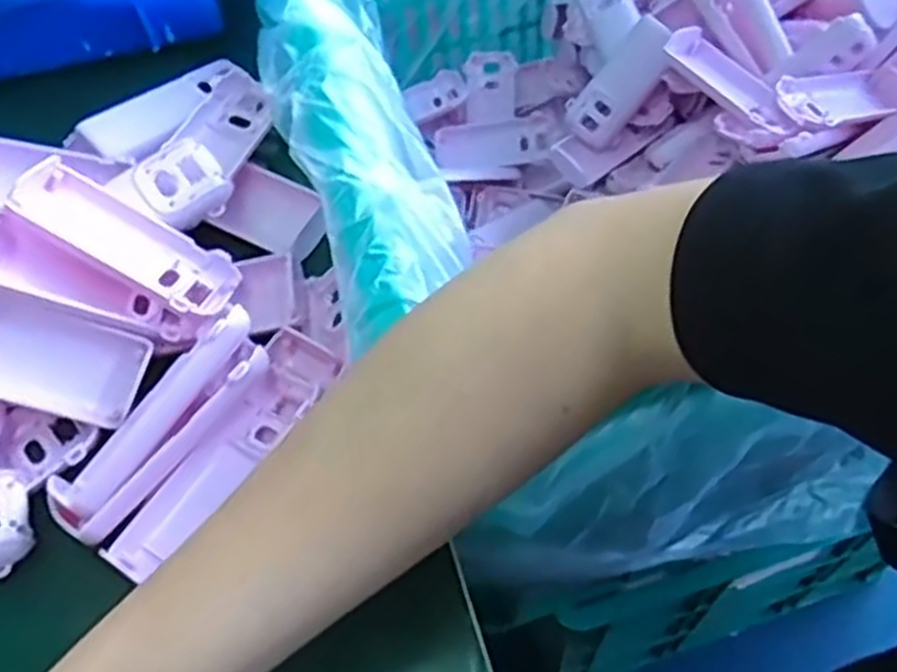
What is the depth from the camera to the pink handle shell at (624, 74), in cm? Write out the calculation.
Opposite edges: (667, 27), (577, 138)
Actual span across the line of sight ≈ 11.0 cm
Span in pixels = √((667 − 577)² + (138 − 27)²) = 143 px
Focal length ≈ 860 px
Depth = focal length × actual span / span in pixels = 860 × 11.0 / 143 = 66.2 cm
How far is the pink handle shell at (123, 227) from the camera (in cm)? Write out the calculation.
Opposite edges: (18, 179), (228, 303)
Actual span across the line of sight ≈ 12.0 cm
Span in pixels = √((228 − 18)² + (303 − 179)²) = 244 px
Depth = focal length × actual span / span in pixels = 860 × 12.0 / 244 = 42.3 cm
